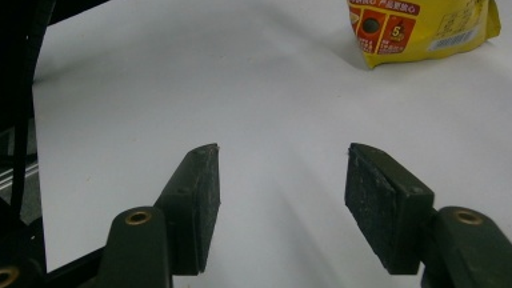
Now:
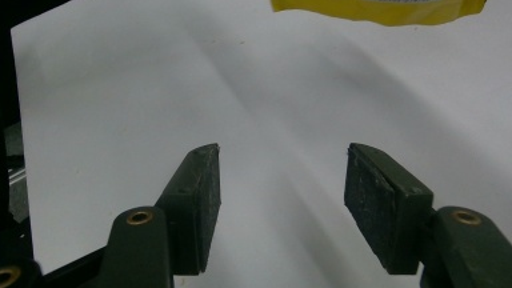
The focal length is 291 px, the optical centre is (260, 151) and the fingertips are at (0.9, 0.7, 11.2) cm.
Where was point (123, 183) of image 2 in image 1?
[129, 187]
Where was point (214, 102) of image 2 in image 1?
[218, 109]
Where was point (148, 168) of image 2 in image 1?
[153, 173]
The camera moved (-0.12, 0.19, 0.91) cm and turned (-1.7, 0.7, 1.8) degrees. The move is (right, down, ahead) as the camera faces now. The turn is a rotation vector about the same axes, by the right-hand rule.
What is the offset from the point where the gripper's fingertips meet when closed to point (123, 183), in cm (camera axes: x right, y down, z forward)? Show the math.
Match in image 1: (129, 187)
Lens distortion: small
With the camera's turn undone = (129, 187) rotated by (1.7, -0.7, -1.8) degrees = (126, 183)
Disparity in x = 126 - 123 = 3 px, too small to triangulate
Depth by eye ~ 17.8 cm
Right of the camera = (x - centre x) * depth / focal length = (123 - 260) * 17.8 / 291 = -8.4 cm
Down from the camera = (y - centre y) * depth / focal length = (183 - 151) * 17.8 / 291 = 2.0 cm
Offset = (right, down, depth) - fingertips = (-8.4, 2.0, 17.8) - (0.9, 0.7, 11.2) = (-9.3, 1.3, 6.6) cm
If I closed now, would that point be between the fingertips? no
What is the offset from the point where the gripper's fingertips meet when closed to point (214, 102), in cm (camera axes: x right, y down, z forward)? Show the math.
Match in image 1: (218, 109)
Lens distortion: small
With the camera's turn undone = (218, 109) rotated by (1.7, -0.7, -1.8) degrees = (213, 101)
Disparity in x = 213 - 214 = -1 px, too small to triangulate
Depth by eye ~ 20.3 cm
Right of the camera = (x - centre x) * depth / focal length = (214 - 260) * 20.3 / 291 = -3.2 cm
Down from the camera = (y - centre y) * depth / focal length = (102 - 151) * 20.3 / 291 = -3.4 cm
Offset = (right, down, depth) - fingertips = (-3.2, -3.4, 20.3) - (0.9, 0.7, 11.2) = (-4.1, -4.1, 9.1) cm
If I closed now, would that point be between the fingertips? no
